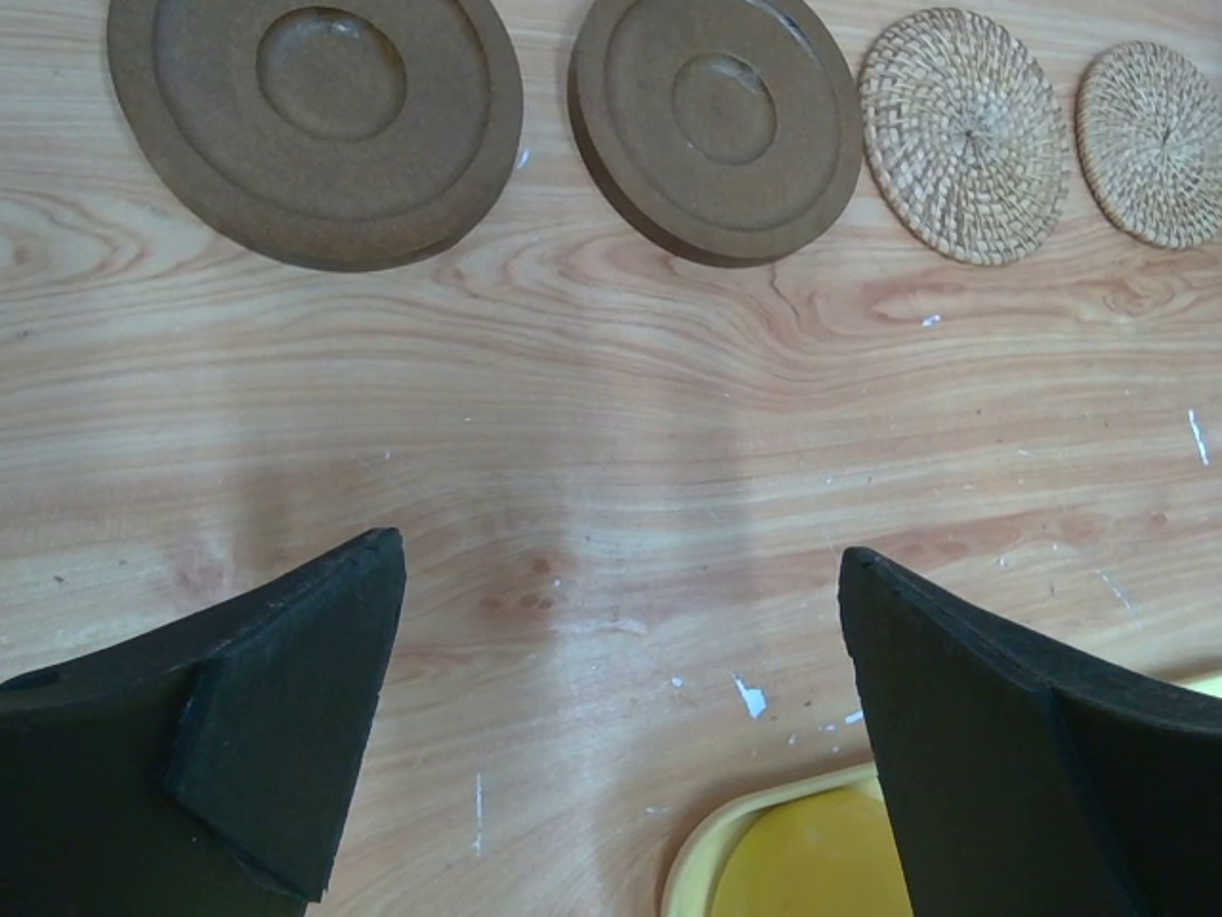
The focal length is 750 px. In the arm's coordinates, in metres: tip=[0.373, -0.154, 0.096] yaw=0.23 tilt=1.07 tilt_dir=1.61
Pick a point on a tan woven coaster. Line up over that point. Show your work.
Tan woven coaster: at (1148, 106)
Spot straight below the gripper: (531, 567)
Gap right in the image ≈ 0.273 m
Gap up in the image ≈ 0.215 m
Image right, in the arm's axes = (cos(yaw), sin(yaw)) = (cos(0.23), sin(0.23)) = (0.974, 0.228)
Image up, in the arm's axes = (-sin(yaw), cos(yaw)) = (-0.228, 0.974)
Move = gap right × image right + gap up × image up = 0.273 × (0.974, 0.228) + 0.215 × (-0.228, 0.974) = (0.217, 0.272) m
Target = tip + move = (0.373, -0.154) + (0.217, 0.272) = (0.590, 0.118) m
Length of the move = √(0.217² + 0.272²) = 0.348 m
Lined up to begin with (within 0.02 m)? 0.348 ≥ 0.02, so no
